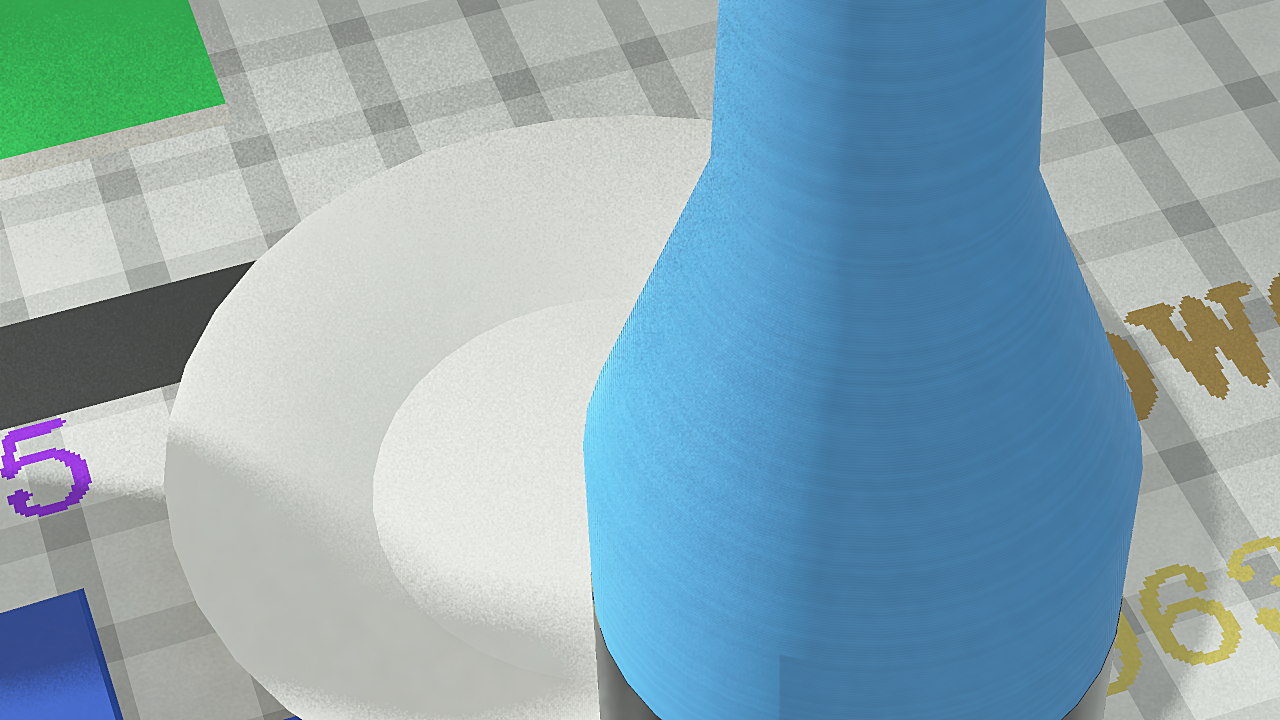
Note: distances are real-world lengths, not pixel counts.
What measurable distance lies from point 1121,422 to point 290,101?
0.929 ft

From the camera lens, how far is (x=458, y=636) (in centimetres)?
45.5

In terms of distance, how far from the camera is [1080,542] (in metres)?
0.289

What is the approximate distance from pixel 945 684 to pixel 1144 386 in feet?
0.696

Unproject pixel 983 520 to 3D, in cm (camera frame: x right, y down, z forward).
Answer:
(3.4, 1.6, 28.0)

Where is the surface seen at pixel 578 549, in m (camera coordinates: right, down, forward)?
(-0.010, 0.031, 0.466)

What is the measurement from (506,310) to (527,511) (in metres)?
0.045

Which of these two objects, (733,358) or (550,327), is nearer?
(733,358)

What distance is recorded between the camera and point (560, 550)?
18.36 inches

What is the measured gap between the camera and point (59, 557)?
0.473 m

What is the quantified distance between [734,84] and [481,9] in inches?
12.22

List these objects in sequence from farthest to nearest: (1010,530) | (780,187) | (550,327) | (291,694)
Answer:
(550,327)
(291,694)
(1010,530)
(780,187)

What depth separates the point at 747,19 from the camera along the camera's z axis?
25.1 centimetres

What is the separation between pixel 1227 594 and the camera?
1.514ft

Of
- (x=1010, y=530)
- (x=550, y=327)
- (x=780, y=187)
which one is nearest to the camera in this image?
(x=780, y=187)

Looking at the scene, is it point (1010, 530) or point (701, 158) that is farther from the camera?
point (701, 158)

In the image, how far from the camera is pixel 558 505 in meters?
0.473

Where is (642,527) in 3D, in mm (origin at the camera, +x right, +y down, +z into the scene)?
(0, 17, 292)

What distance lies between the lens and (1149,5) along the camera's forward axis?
0.558m

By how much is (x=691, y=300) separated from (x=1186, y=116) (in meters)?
0.279

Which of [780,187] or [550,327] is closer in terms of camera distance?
[780,187]

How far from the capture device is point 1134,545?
0.469m

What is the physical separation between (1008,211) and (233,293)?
0.247 meters
